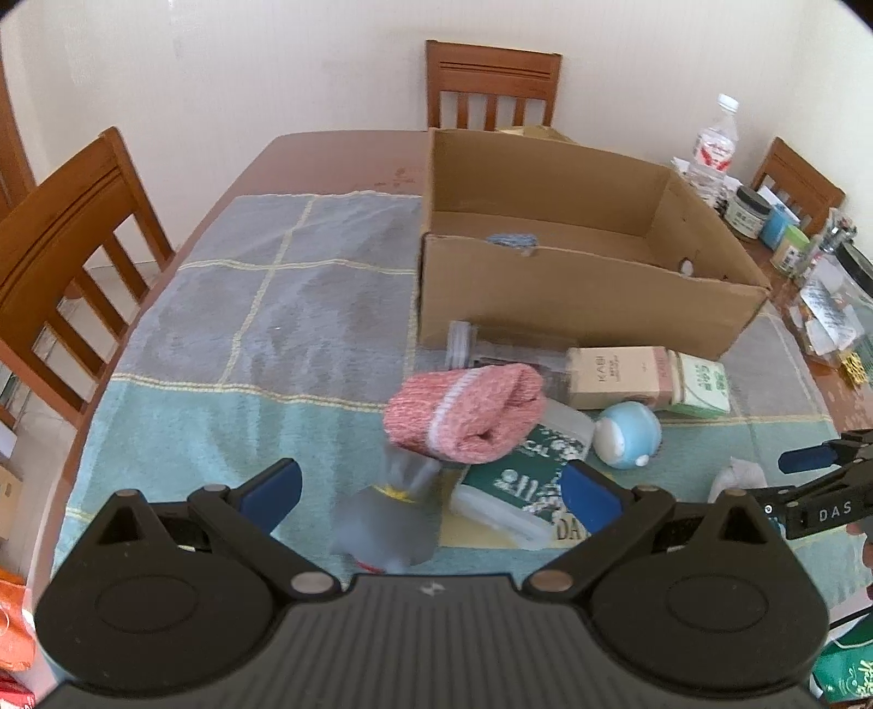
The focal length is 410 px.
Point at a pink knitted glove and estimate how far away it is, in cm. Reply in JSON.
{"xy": [459, 414], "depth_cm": 19.6}
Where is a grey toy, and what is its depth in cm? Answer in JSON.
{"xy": [386, 525], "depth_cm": 19.7}
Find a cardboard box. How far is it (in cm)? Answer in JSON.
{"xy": [614, 222], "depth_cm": 44.1}
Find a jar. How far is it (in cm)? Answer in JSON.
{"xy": [747, 212], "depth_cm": 48.0}
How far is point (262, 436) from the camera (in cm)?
25.9
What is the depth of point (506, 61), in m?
0.880
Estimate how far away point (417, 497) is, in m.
0.202
